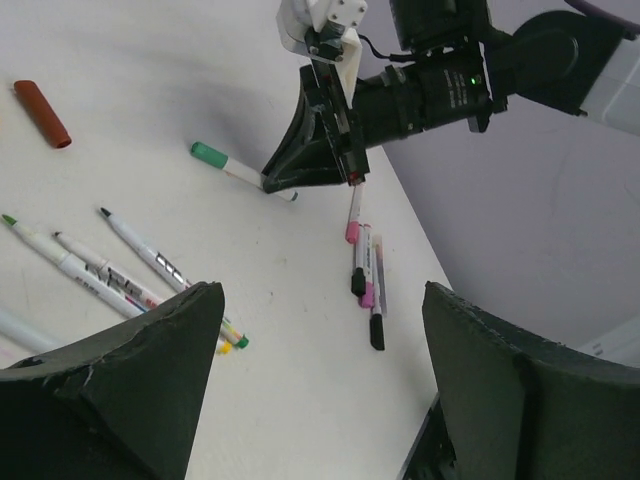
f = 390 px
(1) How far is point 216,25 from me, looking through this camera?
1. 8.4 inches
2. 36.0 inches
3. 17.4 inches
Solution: 3.
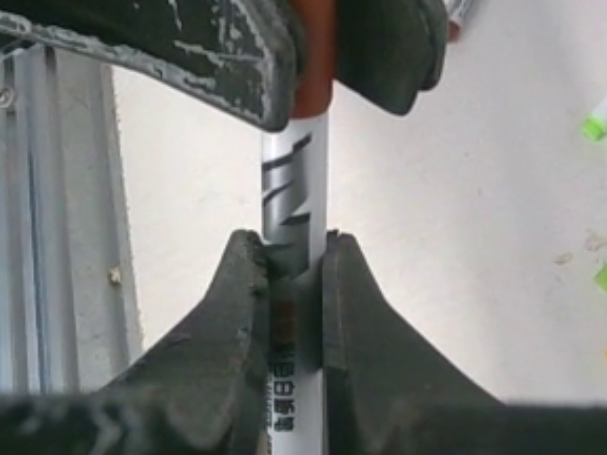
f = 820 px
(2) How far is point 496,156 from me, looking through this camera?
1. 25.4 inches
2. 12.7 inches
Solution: 2.
